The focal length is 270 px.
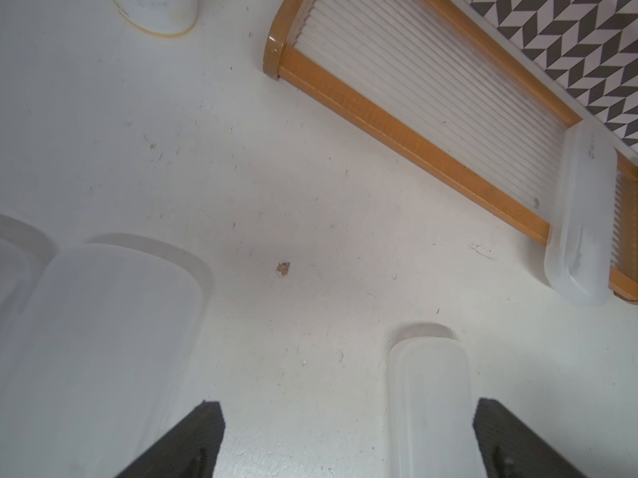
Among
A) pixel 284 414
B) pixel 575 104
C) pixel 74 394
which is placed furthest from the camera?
pixel 575 104

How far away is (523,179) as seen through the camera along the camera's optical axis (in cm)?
29.8

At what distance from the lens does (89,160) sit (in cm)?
18.0

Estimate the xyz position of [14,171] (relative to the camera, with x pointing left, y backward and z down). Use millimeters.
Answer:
(176, -167, -36)

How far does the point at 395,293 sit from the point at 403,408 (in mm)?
88

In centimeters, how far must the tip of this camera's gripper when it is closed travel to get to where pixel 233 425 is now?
11.7

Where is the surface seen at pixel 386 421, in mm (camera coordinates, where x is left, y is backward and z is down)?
(-54, -207, 138)

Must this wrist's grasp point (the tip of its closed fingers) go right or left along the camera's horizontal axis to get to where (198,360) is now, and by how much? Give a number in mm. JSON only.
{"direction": "left", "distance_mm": 82}

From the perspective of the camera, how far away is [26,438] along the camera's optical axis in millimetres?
142

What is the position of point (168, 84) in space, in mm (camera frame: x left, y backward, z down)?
(109, -206, -105)

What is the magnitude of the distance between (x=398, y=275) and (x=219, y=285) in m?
0.150

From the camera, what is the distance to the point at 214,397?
0.564 feet

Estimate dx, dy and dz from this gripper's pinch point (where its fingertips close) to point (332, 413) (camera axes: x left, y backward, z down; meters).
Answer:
(-0.006, -0.103, 0.068)

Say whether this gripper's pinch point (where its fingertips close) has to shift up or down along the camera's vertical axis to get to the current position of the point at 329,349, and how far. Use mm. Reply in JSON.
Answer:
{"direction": "down", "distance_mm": 26}

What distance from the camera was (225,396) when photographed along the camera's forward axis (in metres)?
0.174

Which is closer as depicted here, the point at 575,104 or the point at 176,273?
the point at 176,273

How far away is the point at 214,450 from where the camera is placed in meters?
0.088

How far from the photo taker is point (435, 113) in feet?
0.895

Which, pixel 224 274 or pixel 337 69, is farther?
pixel 337 69

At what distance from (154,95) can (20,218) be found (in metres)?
0.108

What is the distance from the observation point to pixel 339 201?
0.768ft

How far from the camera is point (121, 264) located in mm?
172

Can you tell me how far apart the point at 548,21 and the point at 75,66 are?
21.20 inches

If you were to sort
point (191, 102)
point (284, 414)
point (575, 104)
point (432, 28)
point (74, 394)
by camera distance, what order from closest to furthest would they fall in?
point (74, 394)
point (284, 414)
point (191, 102)
point (432, 28)
point (575, 104)

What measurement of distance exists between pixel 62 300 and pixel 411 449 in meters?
0.261

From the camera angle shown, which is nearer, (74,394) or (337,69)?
(74,394)

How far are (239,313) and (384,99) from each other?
21.6 centimetres
